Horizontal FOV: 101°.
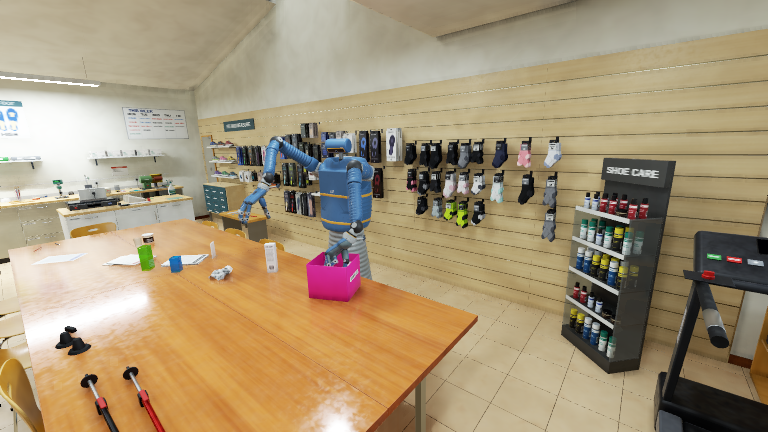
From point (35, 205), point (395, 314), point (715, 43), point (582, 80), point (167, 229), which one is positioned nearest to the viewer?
point (395, 314)

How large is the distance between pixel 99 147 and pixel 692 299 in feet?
27.900

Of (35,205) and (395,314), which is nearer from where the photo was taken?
(395,314)

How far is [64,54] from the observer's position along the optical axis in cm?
500.9

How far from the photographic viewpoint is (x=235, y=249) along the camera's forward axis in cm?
291.9

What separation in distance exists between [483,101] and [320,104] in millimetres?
2490

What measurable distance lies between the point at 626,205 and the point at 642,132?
666 mm

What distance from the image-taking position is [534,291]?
10.538 ft

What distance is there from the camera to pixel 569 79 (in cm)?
269.1

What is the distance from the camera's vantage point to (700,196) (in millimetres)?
2318

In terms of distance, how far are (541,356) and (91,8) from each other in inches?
260.51

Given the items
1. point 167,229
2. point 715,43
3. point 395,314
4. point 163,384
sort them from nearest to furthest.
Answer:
point 163,384 → point 395,314 → point 715,43 → point 167,229

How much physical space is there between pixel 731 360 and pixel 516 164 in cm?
218.0

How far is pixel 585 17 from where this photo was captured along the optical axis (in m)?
2.555

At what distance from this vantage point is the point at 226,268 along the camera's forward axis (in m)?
2.348

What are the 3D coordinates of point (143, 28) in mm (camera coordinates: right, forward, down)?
(-3632, 4801, -2831)

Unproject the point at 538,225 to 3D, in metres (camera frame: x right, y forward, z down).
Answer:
(1.490, 3.067, 0.092)

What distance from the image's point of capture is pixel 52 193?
18.752ft

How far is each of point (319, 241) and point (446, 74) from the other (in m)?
3.244

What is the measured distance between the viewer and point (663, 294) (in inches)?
100.86

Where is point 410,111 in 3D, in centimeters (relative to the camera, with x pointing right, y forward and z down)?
(31.1, 372.7, -122.5)

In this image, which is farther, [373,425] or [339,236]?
[339,236]
